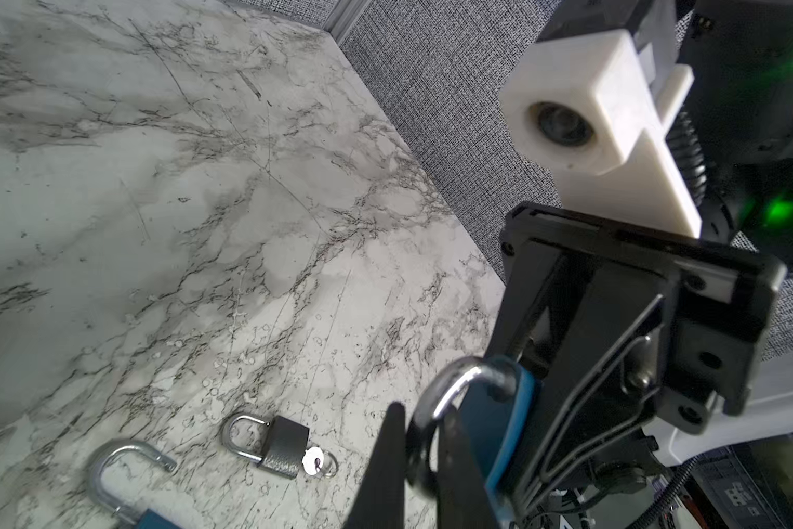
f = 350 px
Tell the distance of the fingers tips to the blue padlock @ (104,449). 8 inches
